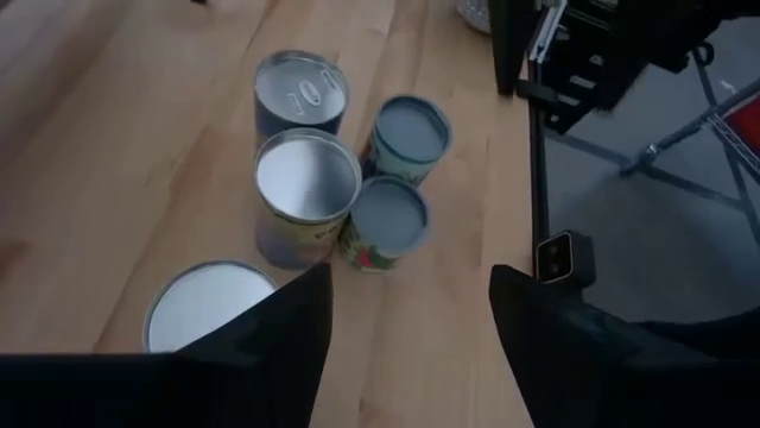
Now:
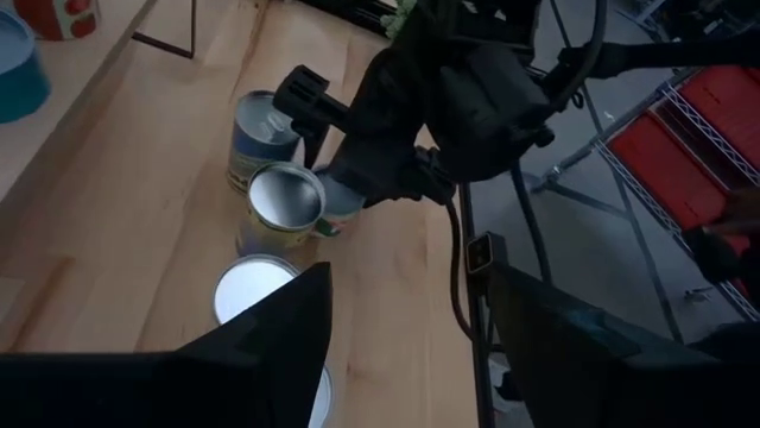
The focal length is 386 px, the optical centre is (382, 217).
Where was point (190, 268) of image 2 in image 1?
[171, 259]
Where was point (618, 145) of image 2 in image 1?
[741, 119]
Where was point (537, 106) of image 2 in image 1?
moved
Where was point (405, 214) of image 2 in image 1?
[457, 201]
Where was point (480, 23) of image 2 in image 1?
moved
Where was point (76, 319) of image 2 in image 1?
[19, 319]
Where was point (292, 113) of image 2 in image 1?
moved
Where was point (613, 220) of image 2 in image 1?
[722, 212]
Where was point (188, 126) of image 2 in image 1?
[190, 82]
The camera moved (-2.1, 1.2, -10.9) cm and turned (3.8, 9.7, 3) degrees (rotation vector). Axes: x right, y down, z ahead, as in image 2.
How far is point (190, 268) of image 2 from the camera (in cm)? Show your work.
Match in image 1: (171, 259)
Lens distortion: small
Without the rotation = (171, 259) rotated by (-3.8, -9.7, -3) degrees = (77, 306)
Parallax in x = 77 - 190 = -113 px
Pixels from centre = 77 - 382 = -305 px
Depth = (focal length * move right - pixels from centre * move ahead) / parallax = (386 * (-2.1) - (-305) * (-10.9)) / (-113) = (-810.6 - 3324.5) / (-113) = -4135.1 / (-113) = 36.6 cm
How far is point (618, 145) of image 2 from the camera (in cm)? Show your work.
Match in image 1: (741, 119)
Lens distortion: small
Without the rotation = (741, 119) rotated by (-3.8, -9.7, -3) degrees = (627, 142)
Parallax in x = 627 - 618 = 9 px, too small to triangulate
Depth by eye ≈ 181.5 cm
